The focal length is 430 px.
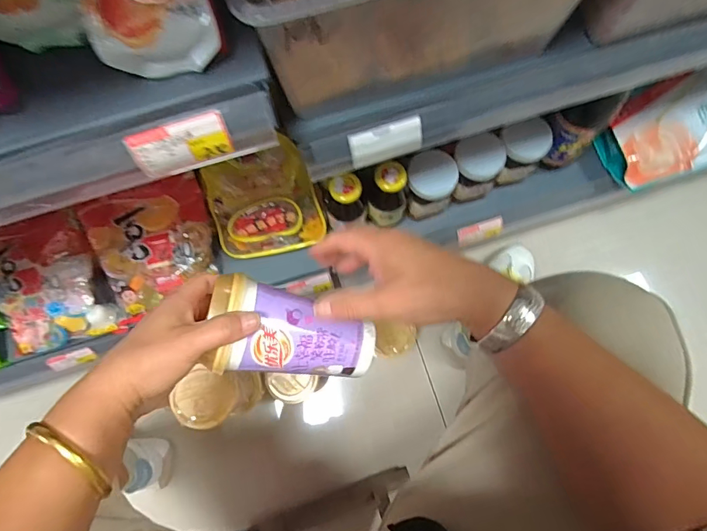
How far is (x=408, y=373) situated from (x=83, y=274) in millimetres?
560

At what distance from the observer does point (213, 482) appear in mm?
777

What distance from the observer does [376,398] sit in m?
0.799

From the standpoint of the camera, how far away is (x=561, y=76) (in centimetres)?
45.3

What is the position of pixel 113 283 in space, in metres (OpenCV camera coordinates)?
(-0.356, 0.026, 0.633)

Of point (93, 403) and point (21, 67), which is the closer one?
point (93, 403)

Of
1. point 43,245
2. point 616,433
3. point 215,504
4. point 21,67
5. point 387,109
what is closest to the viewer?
point 616,433

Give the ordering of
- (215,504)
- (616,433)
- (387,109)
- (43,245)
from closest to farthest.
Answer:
1. (616,433)
2. (387,109)
3. (43,245)
4. (215,504)

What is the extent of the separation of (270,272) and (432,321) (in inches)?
17.45

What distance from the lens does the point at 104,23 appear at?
11.13 inches

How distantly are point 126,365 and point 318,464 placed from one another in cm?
59.0

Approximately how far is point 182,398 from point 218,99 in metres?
0.374

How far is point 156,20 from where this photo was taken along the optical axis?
11.11 inches

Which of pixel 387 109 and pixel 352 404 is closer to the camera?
pixel 387 109

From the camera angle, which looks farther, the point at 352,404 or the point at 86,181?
the point at 352,404

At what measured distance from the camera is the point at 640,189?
67.0 cm

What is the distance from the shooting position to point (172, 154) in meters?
0.332

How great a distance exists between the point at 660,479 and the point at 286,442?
2.145 ft

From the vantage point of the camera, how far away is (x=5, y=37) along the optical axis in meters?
0.310

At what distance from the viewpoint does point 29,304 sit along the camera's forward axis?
0.623 metres

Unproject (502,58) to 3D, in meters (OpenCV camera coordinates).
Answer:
(0.144, -0.199, 0.411)

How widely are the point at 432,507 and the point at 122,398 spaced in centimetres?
26.6

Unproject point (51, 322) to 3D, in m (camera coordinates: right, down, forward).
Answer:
(-0.449, 0.085, 0.634)
